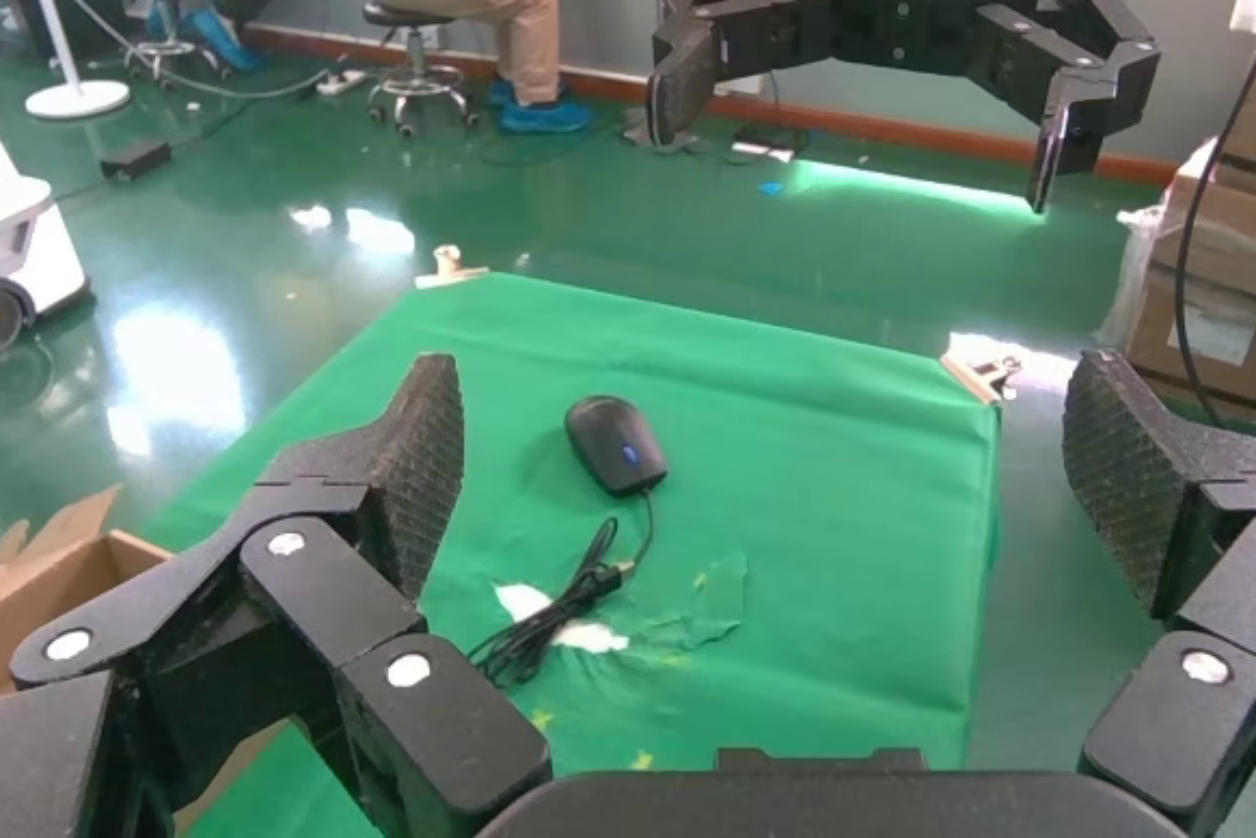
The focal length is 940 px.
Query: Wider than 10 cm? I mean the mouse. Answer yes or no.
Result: no
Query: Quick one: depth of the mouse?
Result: approx. 70.6 cm
